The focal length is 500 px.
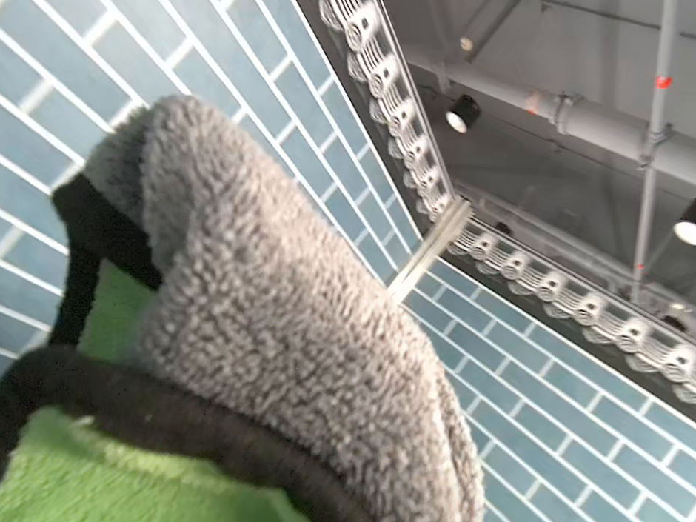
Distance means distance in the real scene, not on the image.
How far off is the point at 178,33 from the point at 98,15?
74mm

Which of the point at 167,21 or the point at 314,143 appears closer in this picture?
the point at 167,21

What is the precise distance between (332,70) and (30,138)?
13.80 inches

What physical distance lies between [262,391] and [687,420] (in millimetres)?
870

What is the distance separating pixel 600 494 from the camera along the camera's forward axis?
27.68 inches

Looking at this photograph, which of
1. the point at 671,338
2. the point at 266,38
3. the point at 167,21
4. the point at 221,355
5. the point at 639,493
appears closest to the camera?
the point at 221,355

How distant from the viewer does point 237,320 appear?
0.062m

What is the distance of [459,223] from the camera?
3.208ft

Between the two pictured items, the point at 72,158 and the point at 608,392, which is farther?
the point at 608,392

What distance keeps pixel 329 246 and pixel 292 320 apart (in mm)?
12

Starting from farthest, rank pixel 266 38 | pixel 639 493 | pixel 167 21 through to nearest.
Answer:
pixel 639 493
pixel 266 38
pixel 167 21

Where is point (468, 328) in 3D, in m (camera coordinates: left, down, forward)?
(-0.227, 0.121, 0.901)

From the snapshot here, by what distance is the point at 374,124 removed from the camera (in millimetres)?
782

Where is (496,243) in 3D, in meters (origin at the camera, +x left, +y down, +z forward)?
(-0.292, -0.028, 0.941)

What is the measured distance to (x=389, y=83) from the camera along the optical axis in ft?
2.474

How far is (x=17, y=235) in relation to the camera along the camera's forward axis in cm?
53.3

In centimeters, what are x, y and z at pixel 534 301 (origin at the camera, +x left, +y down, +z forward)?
(-34.8, 7.4, 88.1)

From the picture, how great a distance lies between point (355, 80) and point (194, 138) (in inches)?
27.01

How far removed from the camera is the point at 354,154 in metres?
0.779

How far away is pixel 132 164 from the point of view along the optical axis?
0.242 feet

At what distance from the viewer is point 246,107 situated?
0.623 metres

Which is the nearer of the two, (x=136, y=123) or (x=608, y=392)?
(x=136, y=123)

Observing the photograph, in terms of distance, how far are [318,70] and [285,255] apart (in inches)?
25.30
